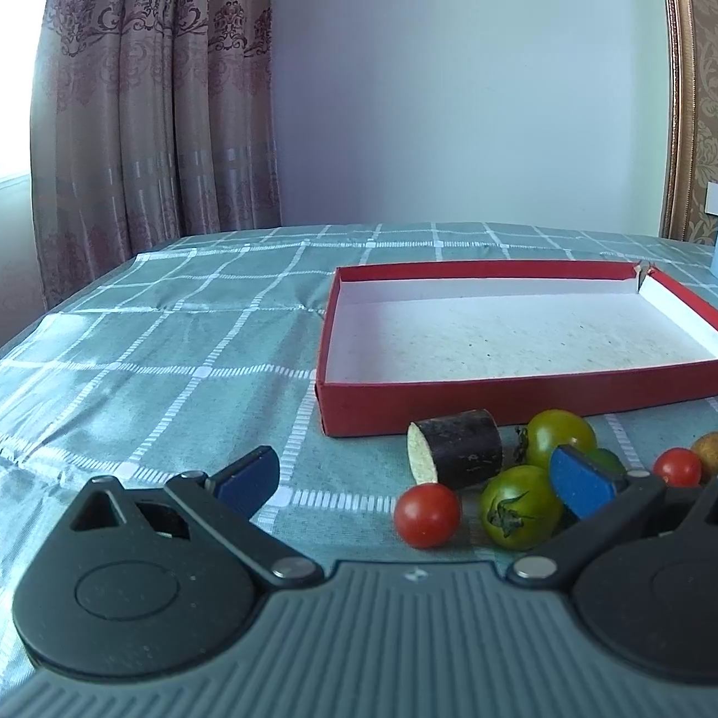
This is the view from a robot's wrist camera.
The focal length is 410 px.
measured depth of the red tomato ... 14.5 cm
the red tomato grip opening ... 2.6 cm
camera range to the empty red box ... 21.1 cm
